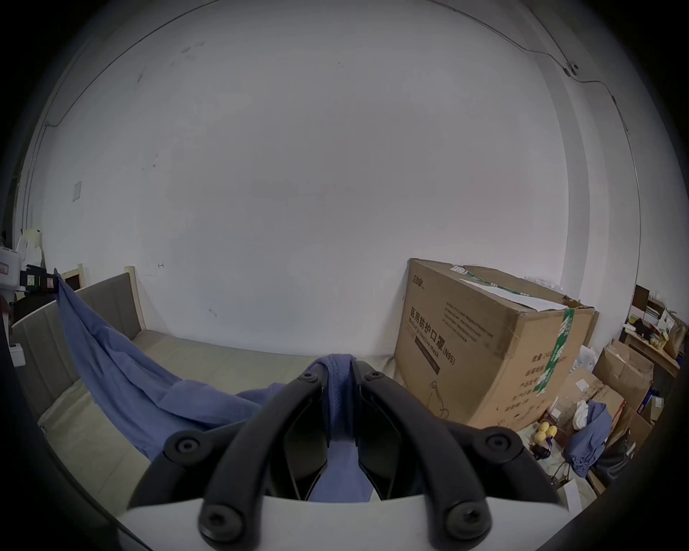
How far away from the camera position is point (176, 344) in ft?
2.590

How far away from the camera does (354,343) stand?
0.960 metres

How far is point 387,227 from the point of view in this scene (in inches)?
33.11

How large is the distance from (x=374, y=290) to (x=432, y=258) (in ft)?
1.024

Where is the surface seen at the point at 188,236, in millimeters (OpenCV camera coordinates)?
(-747, -191, 777)

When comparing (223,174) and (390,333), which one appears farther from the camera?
(390,333)

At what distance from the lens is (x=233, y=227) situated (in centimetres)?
79.1

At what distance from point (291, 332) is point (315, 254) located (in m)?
0.390

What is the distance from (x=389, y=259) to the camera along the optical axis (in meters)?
0.875

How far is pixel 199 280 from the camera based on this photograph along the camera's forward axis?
2.726ft

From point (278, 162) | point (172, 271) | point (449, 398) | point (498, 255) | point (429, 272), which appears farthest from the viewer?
point (498, 255)

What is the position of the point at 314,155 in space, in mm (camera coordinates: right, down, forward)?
(-123, -499, 746)

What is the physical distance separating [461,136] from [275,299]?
1199 mm

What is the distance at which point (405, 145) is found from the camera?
0.753m

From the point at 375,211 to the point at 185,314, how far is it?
109.0cm

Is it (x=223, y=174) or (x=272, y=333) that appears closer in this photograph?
(x=223, y=174)

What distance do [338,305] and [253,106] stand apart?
102.0 centimetres

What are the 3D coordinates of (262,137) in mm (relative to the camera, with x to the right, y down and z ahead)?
(-354, -598, 705)

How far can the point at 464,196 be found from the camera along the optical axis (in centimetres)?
82.1

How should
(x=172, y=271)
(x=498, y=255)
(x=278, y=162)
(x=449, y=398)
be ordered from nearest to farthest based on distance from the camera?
(x=449, y=398) → (x=278, y=162) → (x=172, y=271) → (x=498, y=255)

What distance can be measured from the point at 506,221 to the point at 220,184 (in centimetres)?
144.0

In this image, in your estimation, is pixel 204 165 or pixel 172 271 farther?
pixel 172 271

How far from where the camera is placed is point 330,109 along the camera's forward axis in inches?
27.35
